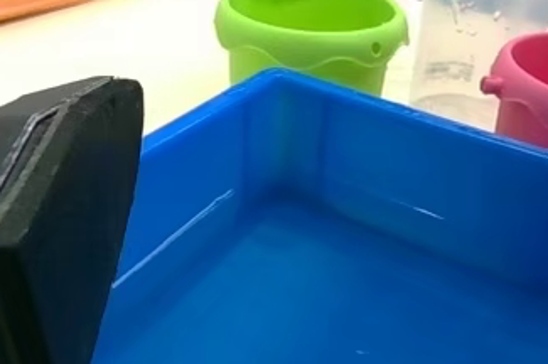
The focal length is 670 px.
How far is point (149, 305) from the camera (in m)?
0.285
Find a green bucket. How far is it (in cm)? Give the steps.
Pixel: (300, 41)
Edge pixels: (214, 26), (406, 40)
Size in the image = sqrt((406 - 214)^2 + (40 - 26)^2) = 193 px
Actual size: about 11.9 cm
Distance = focal length * actual size / size in the image = 670 * 11.9 / 193 = 41.3 cm
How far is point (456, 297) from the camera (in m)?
0.307
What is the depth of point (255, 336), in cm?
27.9
